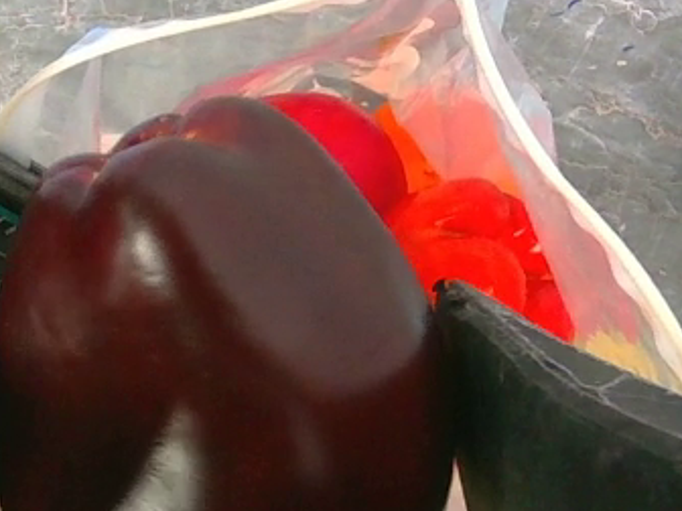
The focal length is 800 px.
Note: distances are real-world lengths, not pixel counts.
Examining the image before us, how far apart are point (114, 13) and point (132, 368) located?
1.135 feet

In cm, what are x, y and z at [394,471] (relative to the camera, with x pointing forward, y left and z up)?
(11.3, -0.7, -3.0)

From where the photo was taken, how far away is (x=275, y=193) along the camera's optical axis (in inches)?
4.58

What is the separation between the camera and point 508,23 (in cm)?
37.3

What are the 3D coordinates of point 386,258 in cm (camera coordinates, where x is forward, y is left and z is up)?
(12.5, -0.7, 0.0)

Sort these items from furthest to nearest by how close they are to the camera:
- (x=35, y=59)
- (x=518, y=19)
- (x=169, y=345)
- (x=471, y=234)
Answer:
(x=35, y=59)
(x=518, y=19)
(x=471, y=234)
(x=169, y=345)

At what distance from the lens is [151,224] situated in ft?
0.34

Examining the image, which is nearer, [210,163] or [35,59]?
[210,163]

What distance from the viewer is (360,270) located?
0.391ft

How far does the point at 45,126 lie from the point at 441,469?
10.0 cm

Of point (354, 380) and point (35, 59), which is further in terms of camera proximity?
point (35, 59)

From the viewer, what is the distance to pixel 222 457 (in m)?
0.10

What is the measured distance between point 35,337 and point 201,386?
26mm

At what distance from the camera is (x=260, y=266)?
10.8 centimetres

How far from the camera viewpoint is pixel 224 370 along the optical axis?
0.334ft

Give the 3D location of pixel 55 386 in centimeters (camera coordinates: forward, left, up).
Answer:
(10.5, 3.9, -1.8)

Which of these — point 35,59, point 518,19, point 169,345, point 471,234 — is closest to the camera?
point 169,345

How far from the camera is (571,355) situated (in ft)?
0.36

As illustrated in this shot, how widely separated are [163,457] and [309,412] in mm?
20

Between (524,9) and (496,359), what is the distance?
291 millimetres

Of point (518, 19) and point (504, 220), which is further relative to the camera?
point (518, 19)

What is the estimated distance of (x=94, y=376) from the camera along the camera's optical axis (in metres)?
0.10
